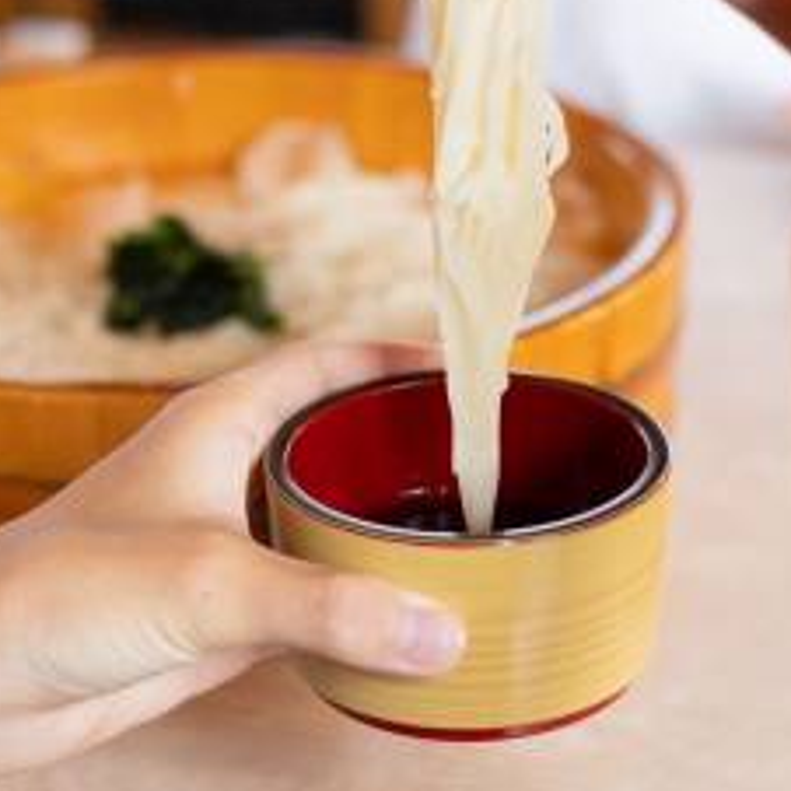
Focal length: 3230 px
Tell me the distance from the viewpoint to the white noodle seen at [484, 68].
82.5 cm
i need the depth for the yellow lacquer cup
75.4 cm
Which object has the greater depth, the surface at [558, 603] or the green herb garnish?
the green herb garnish
